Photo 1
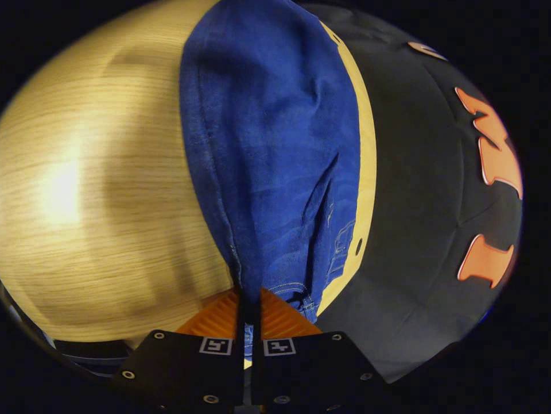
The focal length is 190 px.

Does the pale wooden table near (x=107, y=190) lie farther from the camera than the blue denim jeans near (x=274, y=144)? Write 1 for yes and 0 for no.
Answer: 0
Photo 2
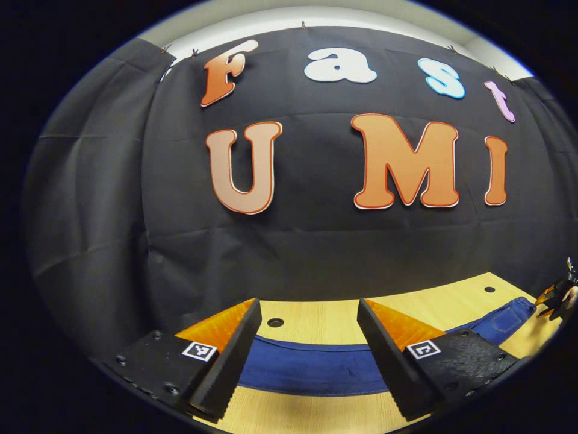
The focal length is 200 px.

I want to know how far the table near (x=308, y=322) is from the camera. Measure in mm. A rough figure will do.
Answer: 547
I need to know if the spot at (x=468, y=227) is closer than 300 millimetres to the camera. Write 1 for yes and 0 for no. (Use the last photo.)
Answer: 0
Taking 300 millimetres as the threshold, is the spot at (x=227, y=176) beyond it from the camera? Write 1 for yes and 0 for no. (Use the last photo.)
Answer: 1
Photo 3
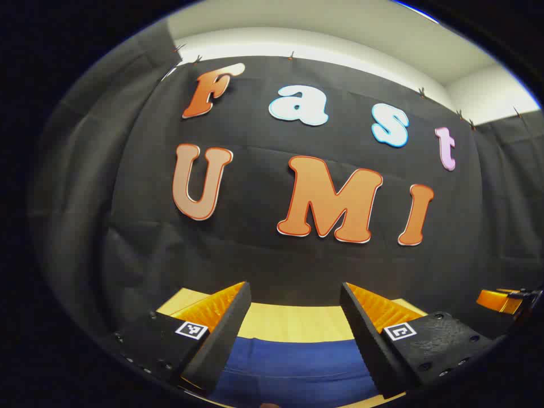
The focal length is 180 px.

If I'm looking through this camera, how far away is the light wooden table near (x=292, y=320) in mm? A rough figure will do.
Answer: 657
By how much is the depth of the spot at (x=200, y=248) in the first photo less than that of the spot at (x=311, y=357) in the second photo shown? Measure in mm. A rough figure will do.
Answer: 252
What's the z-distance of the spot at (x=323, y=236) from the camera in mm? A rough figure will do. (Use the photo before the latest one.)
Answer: 593
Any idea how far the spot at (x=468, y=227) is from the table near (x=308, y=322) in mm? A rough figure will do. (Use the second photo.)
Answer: 699
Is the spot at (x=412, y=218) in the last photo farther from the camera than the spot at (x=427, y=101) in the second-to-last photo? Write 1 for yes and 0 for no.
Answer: 1
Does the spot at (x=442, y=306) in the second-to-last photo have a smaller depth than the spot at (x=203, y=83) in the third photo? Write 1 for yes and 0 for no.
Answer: 1
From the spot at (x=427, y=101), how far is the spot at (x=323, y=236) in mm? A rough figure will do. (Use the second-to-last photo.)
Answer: 656
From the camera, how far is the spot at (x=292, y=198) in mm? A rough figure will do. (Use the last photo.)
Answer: 669
